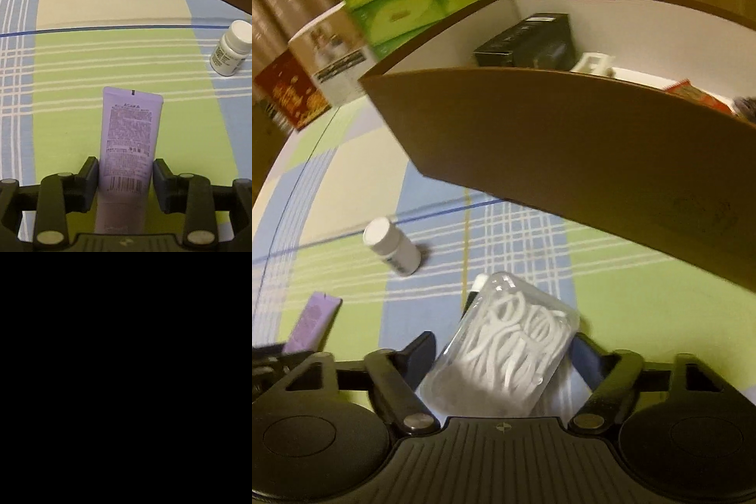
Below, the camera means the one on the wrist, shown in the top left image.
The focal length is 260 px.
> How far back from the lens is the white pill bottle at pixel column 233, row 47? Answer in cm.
18.0
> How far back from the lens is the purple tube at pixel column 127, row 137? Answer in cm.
12.7
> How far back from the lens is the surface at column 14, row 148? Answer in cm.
17.0
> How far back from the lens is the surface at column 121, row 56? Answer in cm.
20.4
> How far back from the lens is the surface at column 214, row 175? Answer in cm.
17.9
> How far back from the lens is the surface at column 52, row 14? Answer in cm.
20.9
